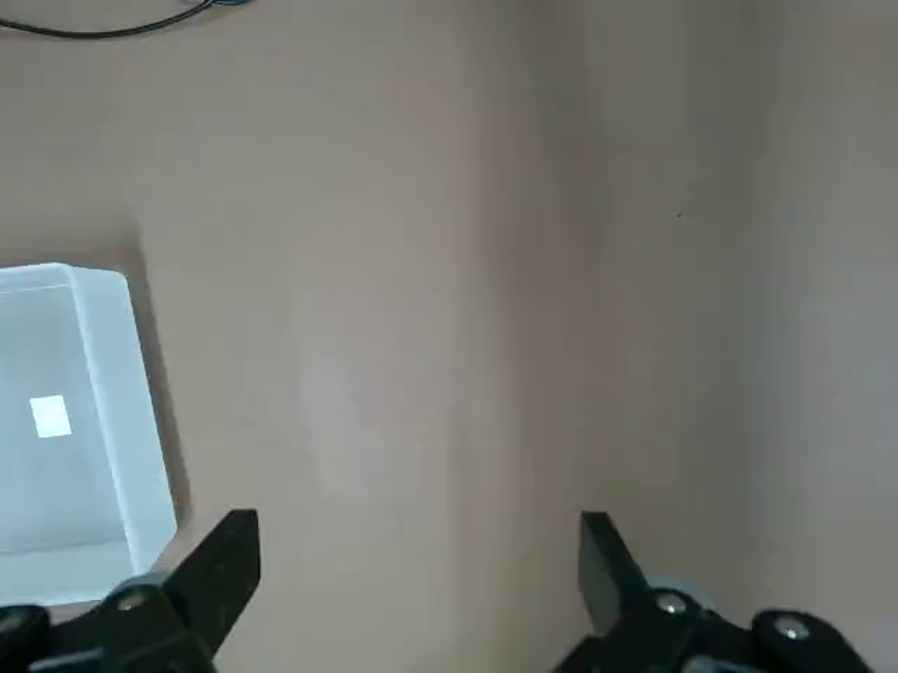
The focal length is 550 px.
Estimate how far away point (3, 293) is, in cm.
57.0
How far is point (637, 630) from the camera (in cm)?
8.9
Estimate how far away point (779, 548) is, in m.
0.640
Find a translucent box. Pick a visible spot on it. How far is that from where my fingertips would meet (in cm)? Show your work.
Where the fingertips would meet: at (422, 520), depth ≈ 15.6 cm
Translucent box: at (86, 497), depth ≈ 60.4 cm
Ahead = object depth - fingertip depth = 60.4 - 15.6 = 44.8 cm
Right of the fingertips ≈ -40.0 cm
Down from the fingertips ≈ 12.1 cm
Straight-line distance = √(ahead² + right² + down²) = √(44.8² + (-40.0)² + 12.1²) = 61.3 cm
